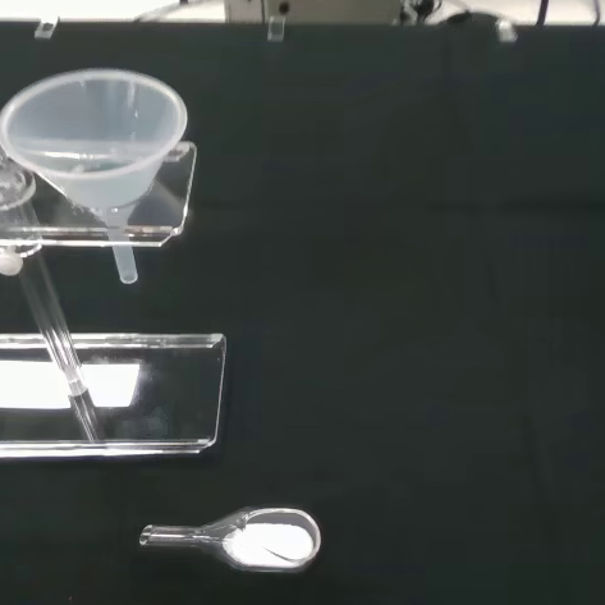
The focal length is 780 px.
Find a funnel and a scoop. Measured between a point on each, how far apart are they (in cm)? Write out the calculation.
Funnel: pixel (92, 123), depth ≈ 41.2 cm
Scoop: pixel (256, 540), depth ≈ 46.9 cm
Gap across the image ≈ 25.0 cm
Depth gap = 46.9 - 41.2 = 5.7 cm
Distance = √(gap across the image² + depth gap²) = √(25.0² + 5.7²) = 25.6 cm
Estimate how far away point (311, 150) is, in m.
0.749
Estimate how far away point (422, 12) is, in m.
2.175
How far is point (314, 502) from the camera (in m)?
0.495
